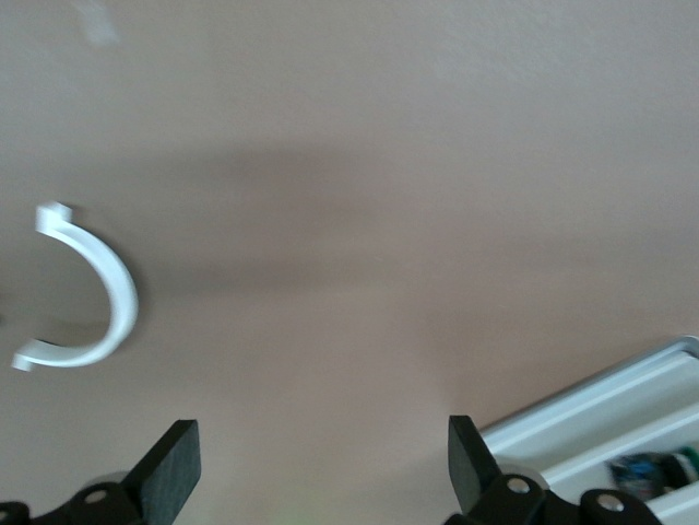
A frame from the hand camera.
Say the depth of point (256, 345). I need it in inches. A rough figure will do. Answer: 18 inches.
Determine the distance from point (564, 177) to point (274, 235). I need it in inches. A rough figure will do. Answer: 11 inches.
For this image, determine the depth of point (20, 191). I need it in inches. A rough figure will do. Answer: 16 inches.
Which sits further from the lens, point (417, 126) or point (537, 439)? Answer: Point (537, 439).
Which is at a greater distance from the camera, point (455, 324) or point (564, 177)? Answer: Point (455, 324).
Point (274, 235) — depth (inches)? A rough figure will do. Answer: 16 inches.
